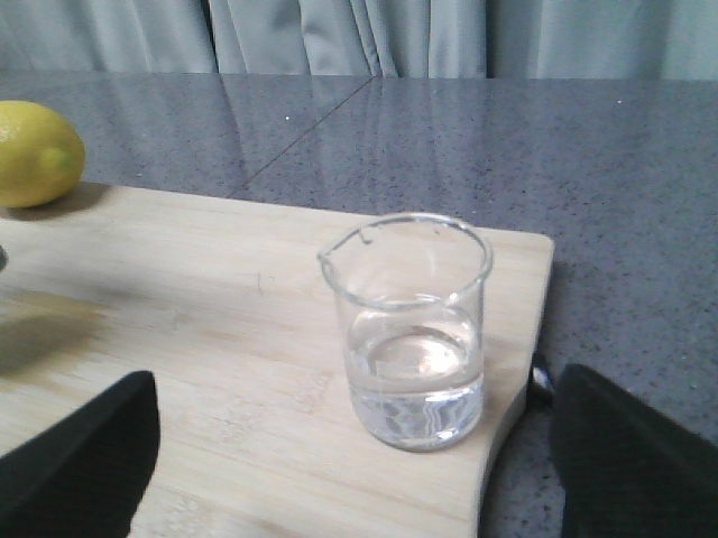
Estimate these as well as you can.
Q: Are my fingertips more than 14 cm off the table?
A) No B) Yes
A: A) No
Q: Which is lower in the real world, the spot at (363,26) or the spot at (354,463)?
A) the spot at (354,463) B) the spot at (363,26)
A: A) the spot at (354,463)
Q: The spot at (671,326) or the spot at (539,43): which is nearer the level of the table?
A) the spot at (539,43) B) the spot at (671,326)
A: B) the spot at (671,326)
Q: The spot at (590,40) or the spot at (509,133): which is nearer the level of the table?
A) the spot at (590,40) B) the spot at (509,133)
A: B) the spot at (509,133)
